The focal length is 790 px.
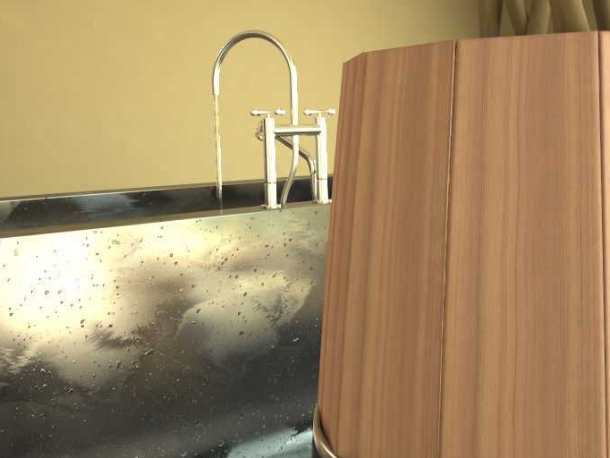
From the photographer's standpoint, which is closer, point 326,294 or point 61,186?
point 326,294

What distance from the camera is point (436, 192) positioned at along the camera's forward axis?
10.6 inches

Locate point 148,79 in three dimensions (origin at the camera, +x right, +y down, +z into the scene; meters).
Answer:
(-1.05, -1.00, 5.35)

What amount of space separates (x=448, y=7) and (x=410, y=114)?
703 cm

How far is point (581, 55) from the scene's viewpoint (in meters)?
0.25

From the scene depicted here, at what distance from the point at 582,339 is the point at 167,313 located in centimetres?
164

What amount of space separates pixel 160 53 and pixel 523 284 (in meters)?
5.37

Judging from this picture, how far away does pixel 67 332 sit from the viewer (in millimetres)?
1706

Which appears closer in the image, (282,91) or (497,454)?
(497,454)

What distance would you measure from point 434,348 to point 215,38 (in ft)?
18.2

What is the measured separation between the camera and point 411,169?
0.92 ft

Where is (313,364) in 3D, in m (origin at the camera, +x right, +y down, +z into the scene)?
(0.02, 0.35, 2.09)

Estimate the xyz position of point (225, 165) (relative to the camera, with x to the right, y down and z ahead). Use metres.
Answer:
(-0.57, -0.46, 5.75)

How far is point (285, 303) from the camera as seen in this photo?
6.65 ft

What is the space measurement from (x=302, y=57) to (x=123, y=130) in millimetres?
1553

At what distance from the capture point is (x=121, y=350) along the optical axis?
1780 millimetres

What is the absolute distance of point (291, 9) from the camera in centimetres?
596

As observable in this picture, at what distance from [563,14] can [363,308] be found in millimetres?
128

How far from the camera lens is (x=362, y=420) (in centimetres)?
30

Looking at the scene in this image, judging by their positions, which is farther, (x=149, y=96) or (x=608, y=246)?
(x=149, y=96)

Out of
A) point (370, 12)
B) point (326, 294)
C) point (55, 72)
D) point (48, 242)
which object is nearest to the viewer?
point (326, 294)

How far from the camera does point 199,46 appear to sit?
5.55 metres

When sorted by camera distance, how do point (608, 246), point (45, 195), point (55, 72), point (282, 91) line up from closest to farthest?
point (608, 246) < point (45, 195) < point (55, 72) < point (282, 91)
